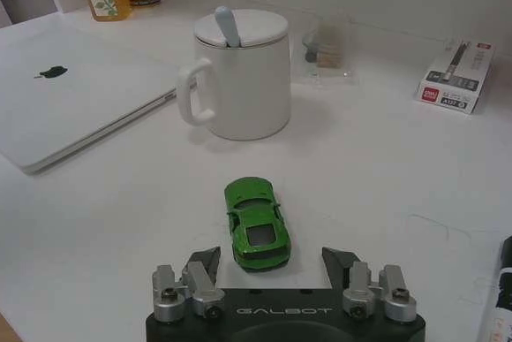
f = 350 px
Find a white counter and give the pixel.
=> <392, 177>
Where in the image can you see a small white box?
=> <454, 77>
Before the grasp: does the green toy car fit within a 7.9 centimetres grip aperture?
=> yes
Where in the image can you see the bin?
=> bin not visible
